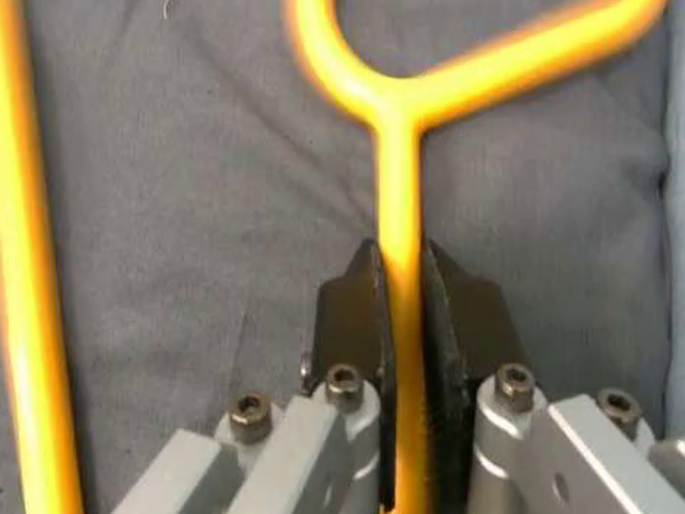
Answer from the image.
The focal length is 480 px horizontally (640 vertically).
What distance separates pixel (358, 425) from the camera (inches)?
3.3 inches
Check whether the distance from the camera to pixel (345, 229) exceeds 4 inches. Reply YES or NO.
YES
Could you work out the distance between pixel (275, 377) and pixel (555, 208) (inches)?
3.7 inches
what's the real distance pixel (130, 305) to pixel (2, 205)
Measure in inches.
1.8 inches
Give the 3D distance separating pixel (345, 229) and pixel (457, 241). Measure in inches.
1.4 inches
